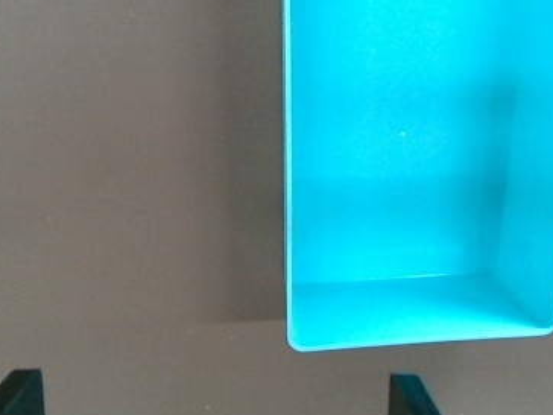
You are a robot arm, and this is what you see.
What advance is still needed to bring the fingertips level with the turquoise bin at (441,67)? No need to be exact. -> 39cm.
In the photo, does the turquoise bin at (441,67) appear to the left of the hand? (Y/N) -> N.
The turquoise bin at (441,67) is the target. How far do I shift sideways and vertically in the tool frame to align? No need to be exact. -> Right by 18cm / up by 11cm.
